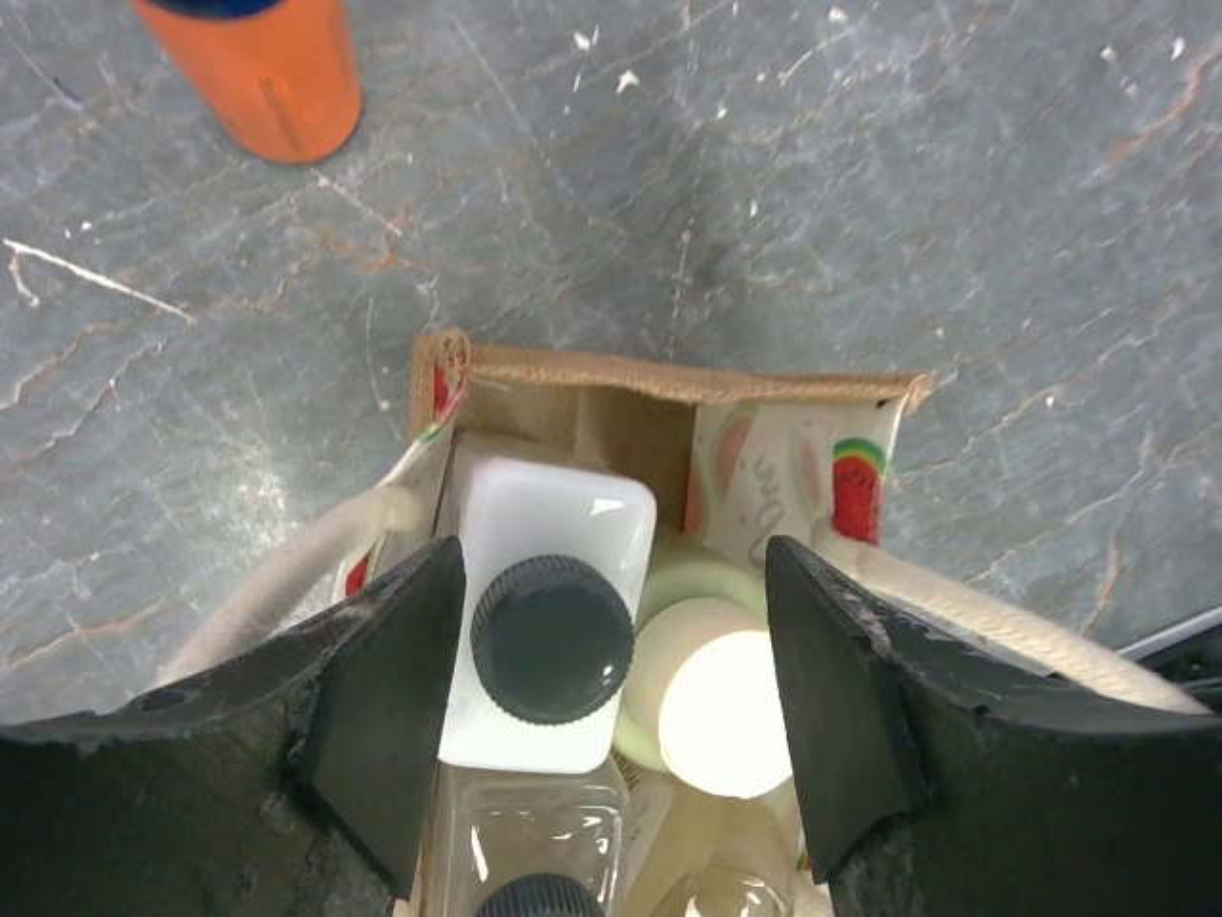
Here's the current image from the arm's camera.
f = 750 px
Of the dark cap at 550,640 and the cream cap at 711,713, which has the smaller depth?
dark cap
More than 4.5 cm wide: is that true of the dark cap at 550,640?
no
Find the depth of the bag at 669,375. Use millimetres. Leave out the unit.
205
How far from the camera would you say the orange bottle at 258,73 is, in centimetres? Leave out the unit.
21.3
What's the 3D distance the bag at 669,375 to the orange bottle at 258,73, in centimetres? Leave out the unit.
14.8
